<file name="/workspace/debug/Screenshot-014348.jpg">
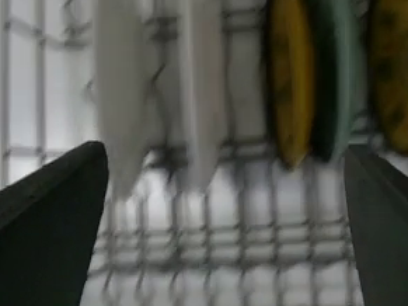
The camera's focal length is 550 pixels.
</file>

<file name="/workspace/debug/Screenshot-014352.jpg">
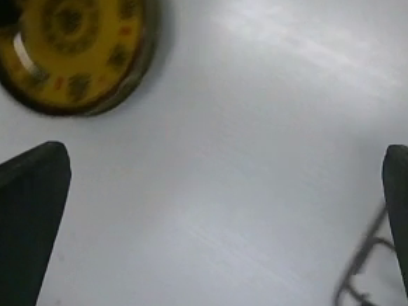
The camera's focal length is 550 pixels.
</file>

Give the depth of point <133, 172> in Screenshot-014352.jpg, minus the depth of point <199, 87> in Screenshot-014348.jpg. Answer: 0.083 meters.
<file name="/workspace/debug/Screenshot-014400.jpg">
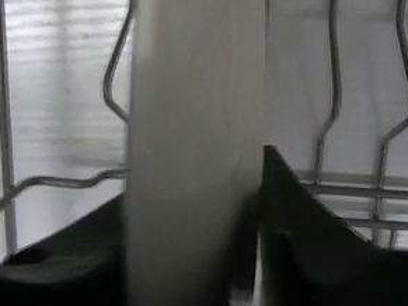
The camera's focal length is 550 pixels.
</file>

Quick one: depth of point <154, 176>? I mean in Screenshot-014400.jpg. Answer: 0.084 meters.
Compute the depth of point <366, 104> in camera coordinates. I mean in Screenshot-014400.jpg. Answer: 0.238 meters.
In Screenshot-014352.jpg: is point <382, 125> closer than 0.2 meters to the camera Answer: No.
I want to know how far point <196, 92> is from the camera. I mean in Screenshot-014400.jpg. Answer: 0.097 meters.
